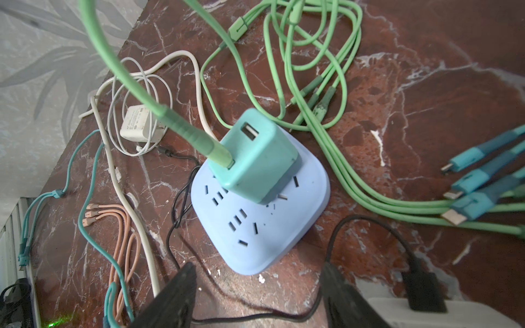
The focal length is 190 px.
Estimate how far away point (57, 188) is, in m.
0.37
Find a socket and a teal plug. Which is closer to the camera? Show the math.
Socket: at (254, 233), depth ≈ 13.1 cm
Teal plug: at (267, 158), depth ≈ 9.6 cm
Comparison: 9.6 < 13.1
Closer to the camera: teal plug
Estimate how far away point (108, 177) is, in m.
0.29
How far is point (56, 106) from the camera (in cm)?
42.3
